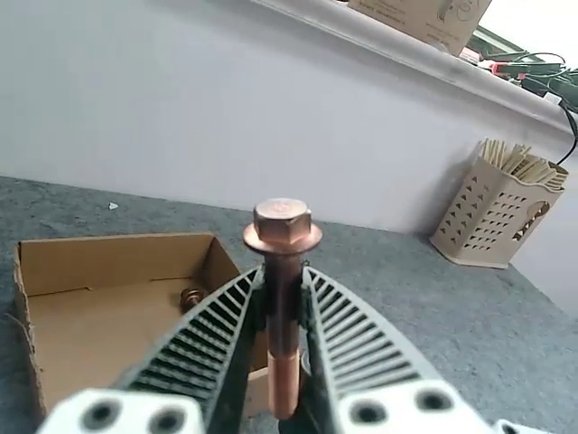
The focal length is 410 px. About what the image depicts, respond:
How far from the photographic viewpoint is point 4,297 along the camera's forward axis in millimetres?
293

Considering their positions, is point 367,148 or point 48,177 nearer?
point 48,177

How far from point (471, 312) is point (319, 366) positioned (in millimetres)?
502

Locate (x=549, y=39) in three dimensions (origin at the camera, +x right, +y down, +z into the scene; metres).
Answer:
(0.491, -0.335, 0.768)

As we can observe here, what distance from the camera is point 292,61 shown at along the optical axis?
437mm

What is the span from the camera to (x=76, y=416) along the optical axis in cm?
7.0

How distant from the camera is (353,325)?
0.095 meters

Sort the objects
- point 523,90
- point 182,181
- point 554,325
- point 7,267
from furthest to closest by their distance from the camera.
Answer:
point 554,325
point 523,90
point 182,181
point 7,267

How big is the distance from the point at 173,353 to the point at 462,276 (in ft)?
1.930

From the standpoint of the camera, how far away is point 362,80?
476 millimetres

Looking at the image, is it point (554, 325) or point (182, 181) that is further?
point (554, 325)

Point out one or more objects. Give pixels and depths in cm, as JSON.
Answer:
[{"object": "upright bolt", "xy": [283, 225], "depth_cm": 10.0}]

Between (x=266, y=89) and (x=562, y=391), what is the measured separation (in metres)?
0.469

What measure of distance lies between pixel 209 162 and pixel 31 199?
0.181 meters

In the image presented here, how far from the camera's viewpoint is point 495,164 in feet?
1.919

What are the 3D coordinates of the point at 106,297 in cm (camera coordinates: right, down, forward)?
(-14.5, 6.4, 32.4)

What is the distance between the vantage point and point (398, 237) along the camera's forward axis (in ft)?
2.095

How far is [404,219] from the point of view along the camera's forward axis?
2.082 feet
